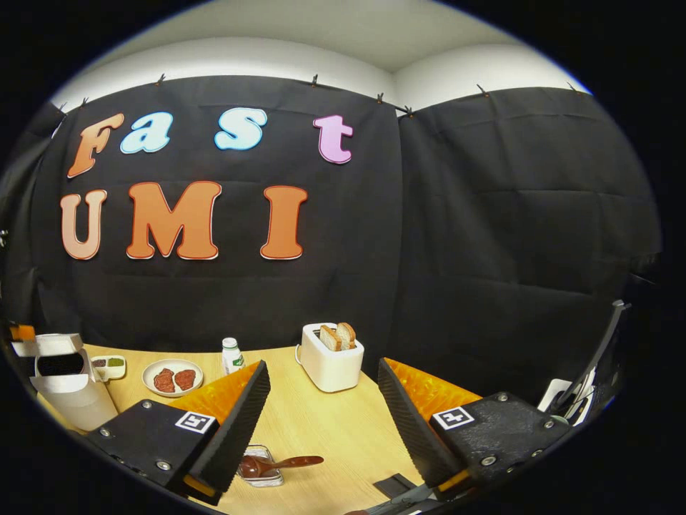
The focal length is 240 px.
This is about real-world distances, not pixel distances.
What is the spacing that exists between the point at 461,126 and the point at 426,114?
0.789ft

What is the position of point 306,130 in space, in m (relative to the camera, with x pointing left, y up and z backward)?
(0.142, 0.613, -0.826)

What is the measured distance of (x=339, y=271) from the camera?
3.151 feet

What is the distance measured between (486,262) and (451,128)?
683mm

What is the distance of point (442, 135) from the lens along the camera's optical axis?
2.768 feet

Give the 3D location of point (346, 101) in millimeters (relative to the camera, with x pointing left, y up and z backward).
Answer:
(-41, 878, -892)

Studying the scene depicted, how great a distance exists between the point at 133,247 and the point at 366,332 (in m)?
1.107

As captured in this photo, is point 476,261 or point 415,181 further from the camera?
point 415,181

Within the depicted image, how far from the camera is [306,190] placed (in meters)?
0.863

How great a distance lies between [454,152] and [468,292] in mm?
658

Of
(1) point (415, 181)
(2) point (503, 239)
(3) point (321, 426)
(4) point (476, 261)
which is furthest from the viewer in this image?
(1) point (415, 181)

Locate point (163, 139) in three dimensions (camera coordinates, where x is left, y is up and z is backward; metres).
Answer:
(0.681, 0.538, -0.564)

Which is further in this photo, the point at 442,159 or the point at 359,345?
the point at 442,159

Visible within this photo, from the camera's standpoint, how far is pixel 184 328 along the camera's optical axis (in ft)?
2.265

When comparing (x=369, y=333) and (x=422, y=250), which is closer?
(x=422, y=250)

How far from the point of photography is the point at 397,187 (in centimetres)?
104.7

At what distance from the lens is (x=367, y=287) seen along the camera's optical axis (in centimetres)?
102.7

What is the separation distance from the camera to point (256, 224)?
78.8 cm

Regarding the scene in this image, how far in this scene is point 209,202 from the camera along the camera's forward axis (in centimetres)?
69.7

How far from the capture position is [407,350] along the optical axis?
3.165 feet

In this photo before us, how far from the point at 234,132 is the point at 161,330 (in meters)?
0.934

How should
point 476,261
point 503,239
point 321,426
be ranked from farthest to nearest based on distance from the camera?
point 476,261 → point 503,239 → point 321,426

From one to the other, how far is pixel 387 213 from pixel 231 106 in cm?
89.3
